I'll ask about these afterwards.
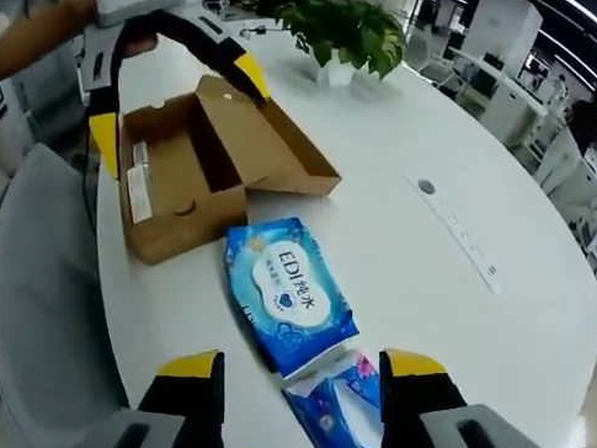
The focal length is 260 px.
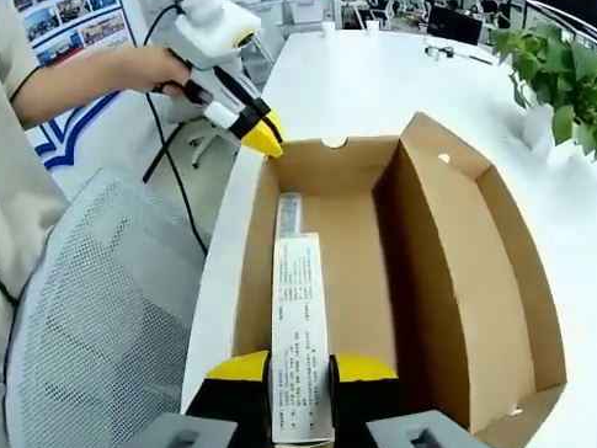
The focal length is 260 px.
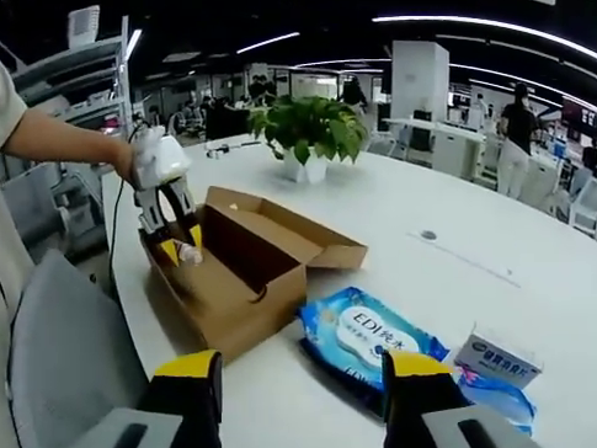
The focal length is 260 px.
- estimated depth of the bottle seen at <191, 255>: 360 mm
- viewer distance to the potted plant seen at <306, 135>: 739 mm
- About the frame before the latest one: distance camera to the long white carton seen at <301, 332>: 111 mm
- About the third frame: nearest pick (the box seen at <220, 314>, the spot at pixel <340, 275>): the box seen at <220, 314>
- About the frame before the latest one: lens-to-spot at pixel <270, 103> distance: 556 mm
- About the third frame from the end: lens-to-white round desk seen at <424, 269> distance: 366 mm
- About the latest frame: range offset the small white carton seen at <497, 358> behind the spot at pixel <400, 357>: 118 mm
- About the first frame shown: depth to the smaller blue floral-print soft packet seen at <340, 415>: 192 mm
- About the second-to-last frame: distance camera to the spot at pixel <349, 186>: 324 mm
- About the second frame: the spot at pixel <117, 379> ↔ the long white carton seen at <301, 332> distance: 233 mm
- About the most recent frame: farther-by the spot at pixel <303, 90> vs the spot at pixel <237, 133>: 2693 mm
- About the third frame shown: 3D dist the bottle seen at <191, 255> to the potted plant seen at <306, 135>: 523 mm
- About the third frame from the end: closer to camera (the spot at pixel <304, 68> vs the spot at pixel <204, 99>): the spot at pixel <204, 99>
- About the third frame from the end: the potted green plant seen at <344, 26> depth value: 509 mm
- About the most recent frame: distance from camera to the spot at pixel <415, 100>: 4683 mm
